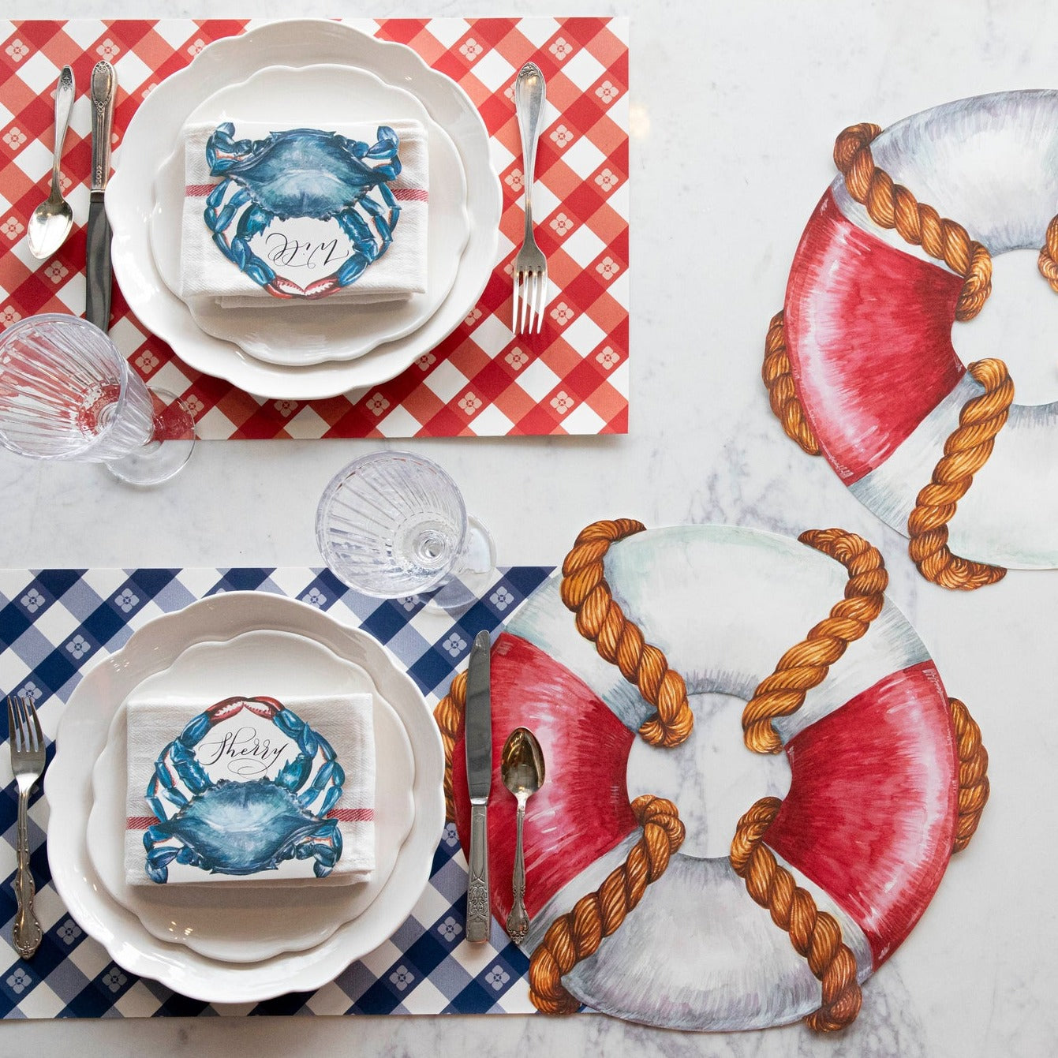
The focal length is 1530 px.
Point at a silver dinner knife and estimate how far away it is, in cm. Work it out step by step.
Position in the image: (480, 788)
Edges: (477, 943), (480, 632)
Span in pixels = √((480 - 477)² + (943 - 632)²) = 311 px
Physical span ≈ 22.0 cm
Distance = focal length × physical span / span in pixels = 1530 × 22.0 / 311 = 108.2 cm
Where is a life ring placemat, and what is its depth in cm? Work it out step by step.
Position in the image: (799, 816)
Edges: (701, 528), (740, 1027)
Span in pixels = √((740 - 701)² + (1027 - 528)²) = 501 px
Physical span ≈ 36.3 cm
Distance = focal length × physical span / span in pixels = 1530 × 36.3 / 501 = 110.9 cm
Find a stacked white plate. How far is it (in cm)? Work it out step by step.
Position in the image: (263, 913)
Edges: (197, 996), (285, 599)
Span in pixels = √((285 - 197)² + (996 - 599)²) = 407 px
Physical span ≈ 28.5 cm
Distance = focal length × physical span / span in pixels = 1530 × 28.5 / 407 = 107.1 cm
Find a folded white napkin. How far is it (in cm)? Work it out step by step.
Position in the image: (250, 791)
Edges: (127, 798), (372, 783)
Span in pixels = √((372 - 127)² + (798 - 783)²) = 245 px
Physical span ≈ 16.9 cm
Distance = focal length × physical span / span in pixels = 1530 × 16.9 / 245 = 105.5 cm
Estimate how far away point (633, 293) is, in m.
1.13
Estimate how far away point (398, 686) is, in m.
1.07
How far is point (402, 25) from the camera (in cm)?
113.7
